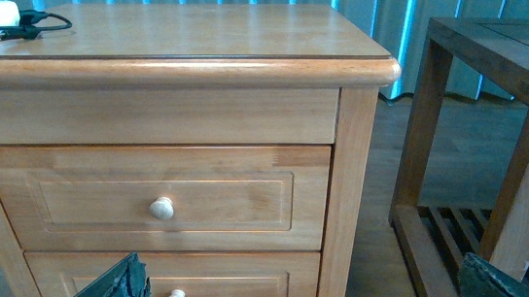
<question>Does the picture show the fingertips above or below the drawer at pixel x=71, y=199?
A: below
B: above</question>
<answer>A</answer>
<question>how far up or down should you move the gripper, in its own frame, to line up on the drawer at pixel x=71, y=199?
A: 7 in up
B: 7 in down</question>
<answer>B</answer>
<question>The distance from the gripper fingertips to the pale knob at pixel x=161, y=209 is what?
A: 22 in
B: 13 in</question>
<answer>B</answer>
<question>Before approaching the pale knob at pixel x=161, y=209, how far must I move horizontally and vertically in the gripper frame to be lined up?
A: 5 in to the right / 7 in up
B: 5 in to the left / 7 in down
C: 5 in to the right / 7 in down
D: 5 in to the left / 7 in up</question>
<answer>B</answer>
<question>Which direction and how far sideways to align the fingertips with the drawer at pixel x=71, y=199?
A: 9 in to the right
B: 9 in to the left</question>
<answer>B</answer>
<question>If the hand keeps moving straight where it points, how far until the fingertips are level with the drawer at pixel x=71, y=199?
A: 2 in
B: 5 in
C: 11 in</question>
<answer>C</answer>
